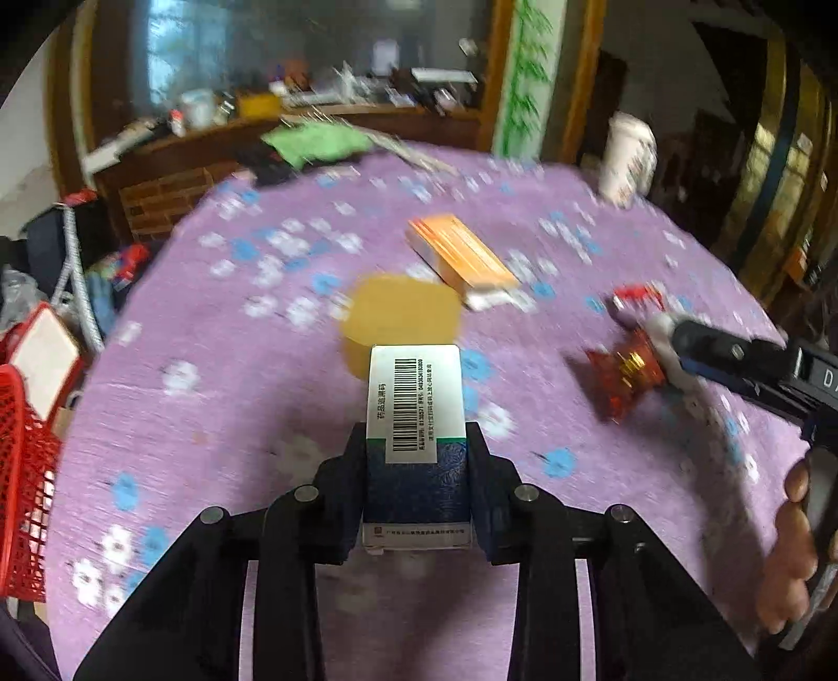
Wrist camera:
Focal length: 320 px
the box at column 417, row 474, width
Answer in a sentence.

The real width of the box at column 417, row 474 is roughly 3.3 centimetres.

How far does the box at column 417, row 474 lie from the point of view of this shot? Answer in a sentence.

Relative to the camera, the box at column 417, row 474 sits at a depth of 9.9 centimetres.

